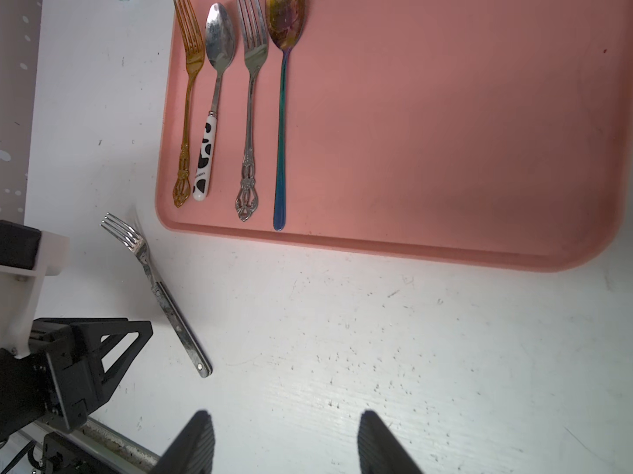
[request] To keep a tool well away from the iridescent spoon at (281,17), on which side of the silver fork at (139,249) should it wait, left or right in the image?
[reply] Left.
[request] If the picture were mirrored top-to-bottom, would the silver fork at (139,249) then sit nearer the top edge than the iridescent spoon at (281,17)?
[reply] Yes.
[request] Left or right: which direction should I push the pink tray at (462,110) to close its gap with the photo's centre line?
[reply] Left.
[request] Judging by the camera image, is 'the gripper is not to the left of the silver fork at (139,249)' true or false?
[reply] True.
